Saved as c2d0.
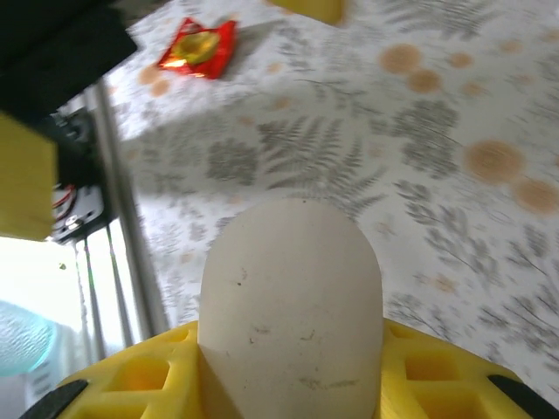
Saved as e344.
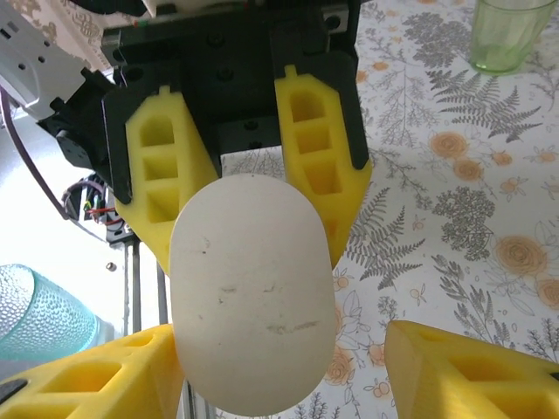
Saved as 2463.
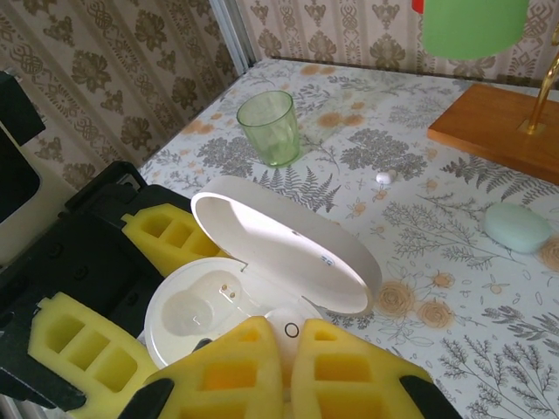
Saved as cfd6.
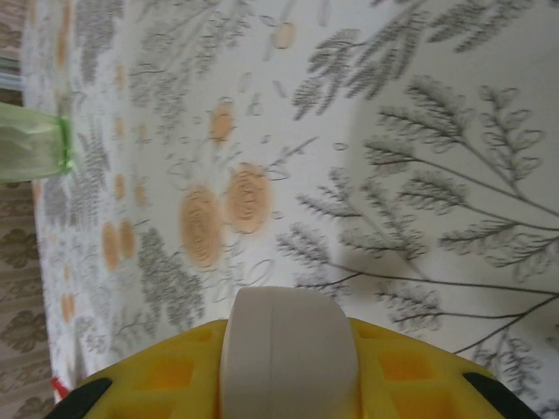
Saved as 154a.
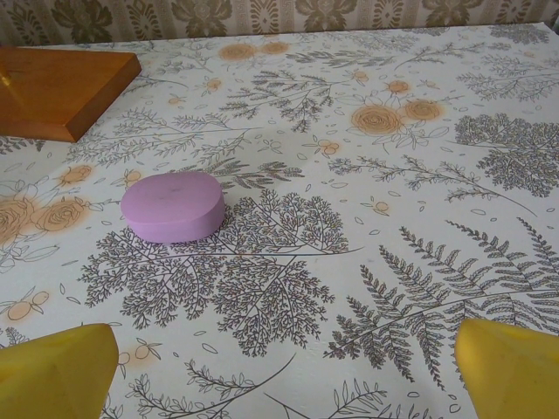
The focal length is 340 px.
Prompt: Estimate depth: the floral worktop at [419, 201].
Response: about 21.9cm

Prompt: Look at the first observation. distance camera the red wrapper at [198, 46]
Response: about 44.2cm

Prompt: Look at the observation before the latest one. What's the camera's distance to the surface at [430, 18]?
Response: about 8.5cm

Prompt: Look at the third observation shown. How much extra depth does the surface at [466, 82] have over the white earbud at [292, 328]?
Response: about 45.4cm

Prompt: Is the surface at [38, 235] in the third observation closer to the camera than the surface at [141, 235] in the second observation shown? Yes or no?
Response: no

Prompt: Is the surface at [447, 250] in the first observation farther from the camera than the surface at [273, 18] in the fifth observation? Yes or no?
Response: no

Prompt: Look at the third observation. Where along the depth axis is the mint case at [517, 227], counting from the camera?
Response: about 34.0cm

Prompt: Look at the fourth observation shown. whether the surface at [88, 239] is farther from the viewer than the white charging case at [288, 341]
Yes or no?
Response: yes

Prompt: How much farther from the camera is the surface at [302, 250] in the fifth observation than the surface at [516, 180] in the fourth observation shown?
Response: 12.5cm

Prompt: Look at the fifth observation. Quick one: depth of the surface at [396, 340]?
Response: about 16.3cm

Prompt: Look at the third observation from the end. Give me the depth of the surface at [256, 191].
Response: about 9.0cm

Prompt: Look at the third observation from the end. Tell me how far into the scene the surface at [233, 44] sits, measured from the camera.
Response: about 79.2cm

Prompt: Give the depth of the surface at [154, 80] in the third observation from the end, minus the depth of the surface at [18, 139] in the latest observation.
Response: 40.7cm

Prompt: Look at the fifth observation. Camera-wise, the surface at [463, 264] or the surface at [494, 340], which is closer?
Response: the surface at [494, 340]

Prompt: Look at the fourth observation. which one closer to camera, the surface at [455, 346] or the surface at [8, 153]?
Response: the surface at [455, 346]

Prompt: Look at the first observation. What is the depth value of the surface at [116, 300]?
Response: about 33.1cm

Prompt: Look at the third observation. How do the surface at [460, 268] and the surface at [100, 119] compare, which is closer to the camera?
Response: the surface at [460, 268]

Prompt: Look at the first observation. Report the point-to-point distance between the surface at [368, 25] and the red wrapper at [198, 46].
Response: about 21.5cm

